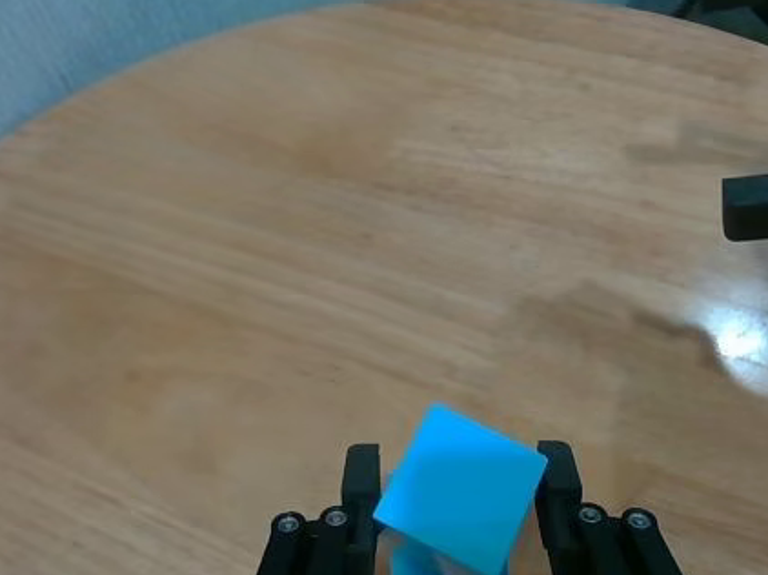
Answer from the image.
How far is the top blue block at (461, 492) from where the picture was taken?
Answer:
147 mm.
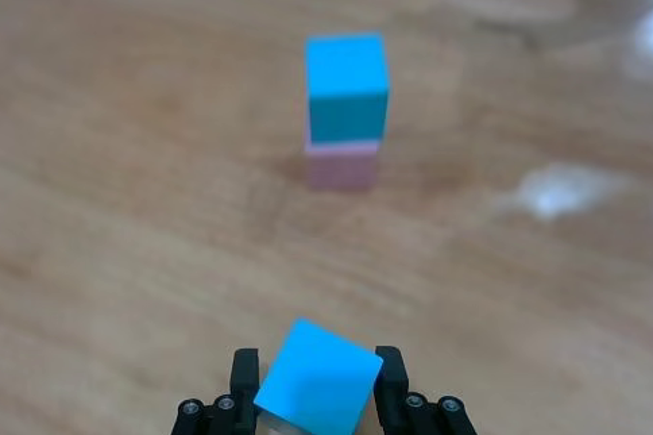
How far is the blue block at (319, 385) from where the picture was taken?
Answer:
148 mm.
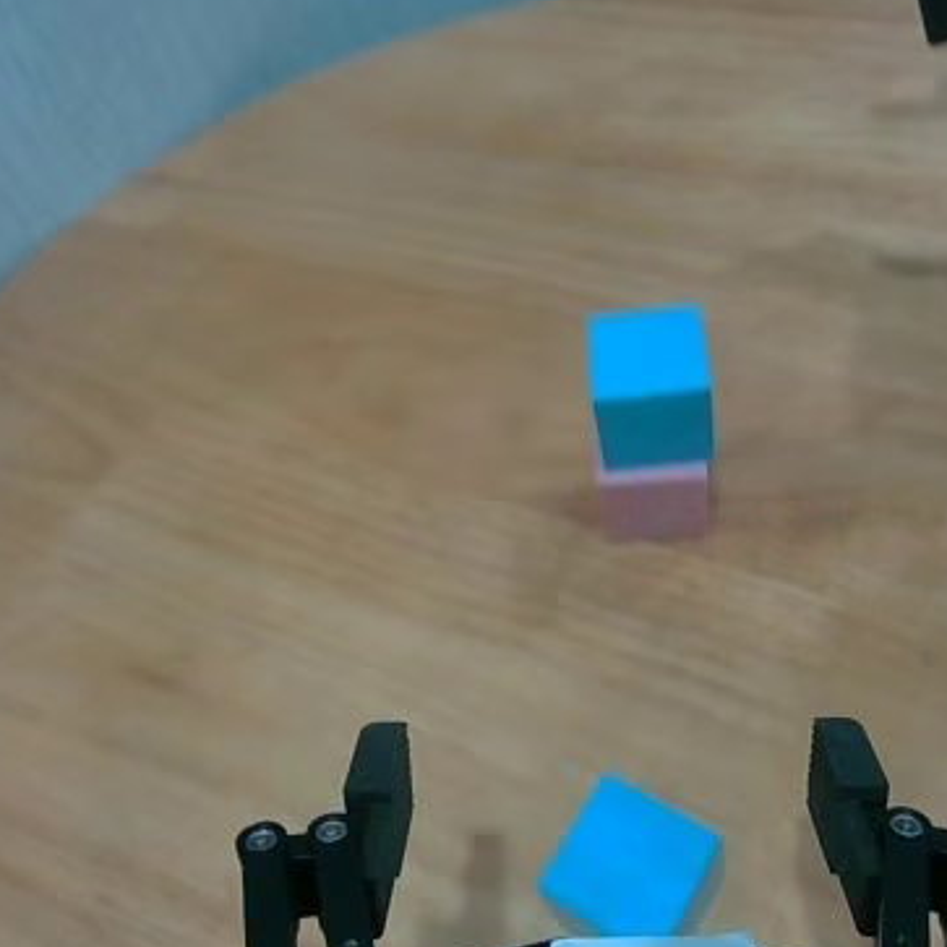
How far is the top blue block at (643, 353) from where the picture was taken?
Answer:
263 mm.
